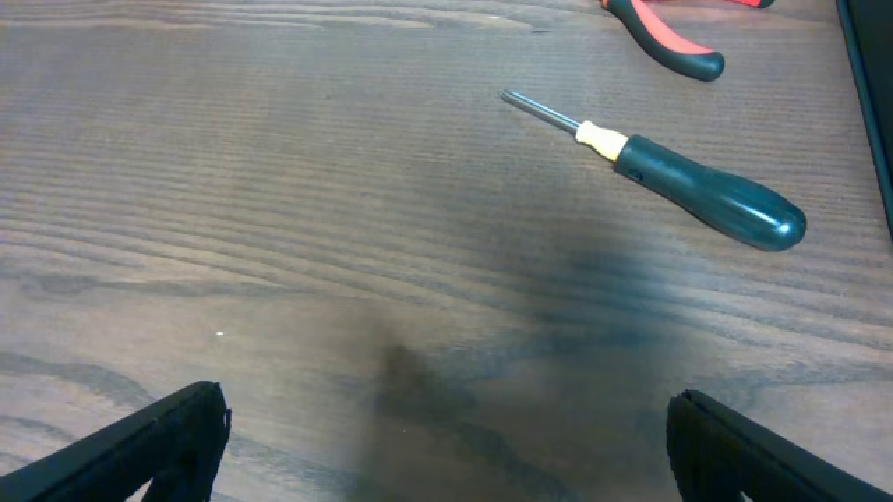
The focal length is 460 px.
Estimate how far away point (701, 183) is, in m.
0.19
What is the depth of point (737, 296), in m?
0.18
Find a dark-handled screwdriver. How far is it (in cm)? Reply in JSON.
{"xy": [730, 201], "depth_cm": 18.0}
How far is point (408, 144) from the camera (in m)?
0.24
